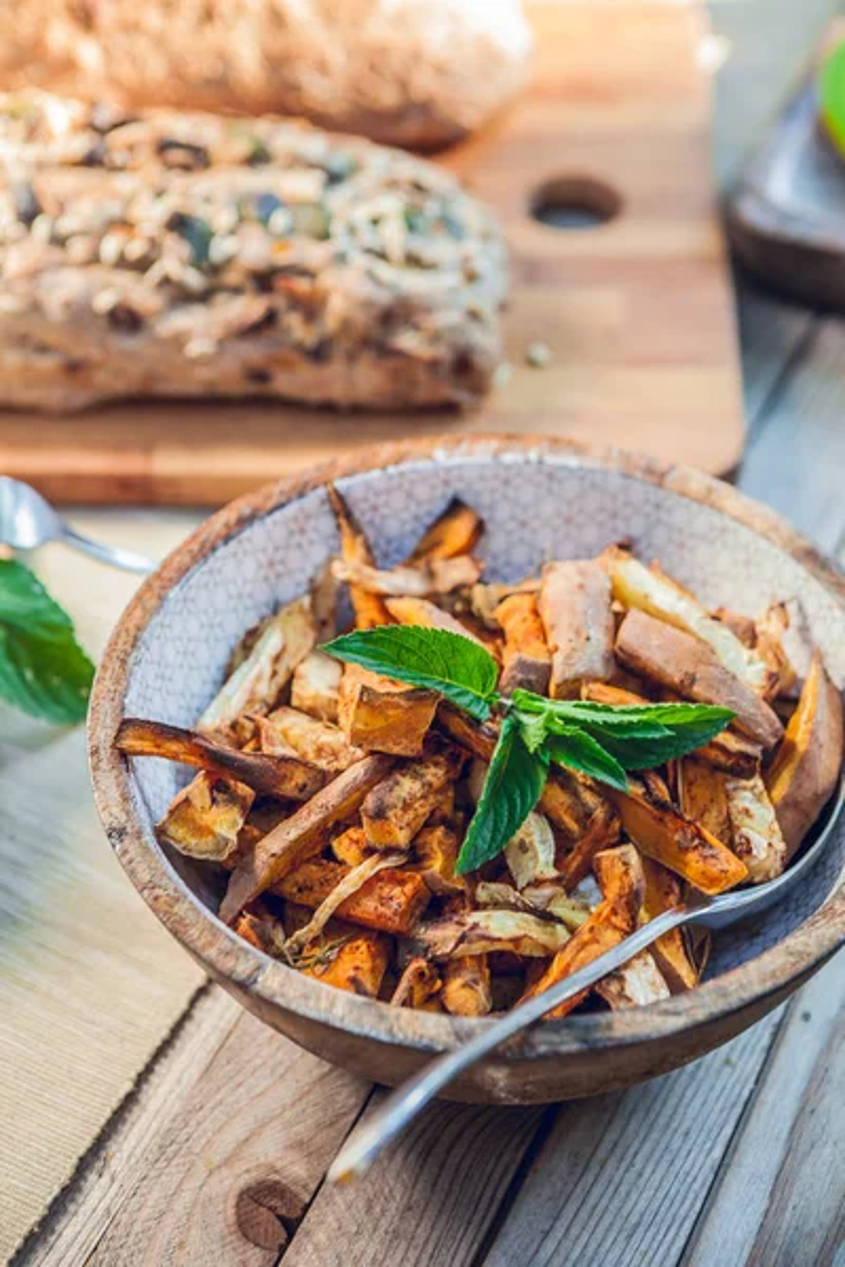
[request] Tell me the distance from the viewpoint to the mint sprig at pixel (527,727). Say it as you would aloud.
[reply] Fifty centimetres
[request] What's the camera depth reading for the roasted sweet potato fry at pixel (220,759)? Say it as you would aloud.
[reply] Fifty-one centimetres
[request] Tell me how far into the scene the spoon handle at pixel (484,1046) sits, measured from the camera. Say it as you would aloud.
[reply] Forty-four centimetres
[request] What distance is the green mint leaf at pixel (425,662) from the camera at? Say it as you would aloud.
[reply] Fifty centimetres
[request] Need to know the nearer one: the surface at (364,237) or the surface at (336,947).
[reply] The surface at (336,947)
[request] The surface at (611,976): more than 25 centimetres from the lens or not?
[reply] Yes
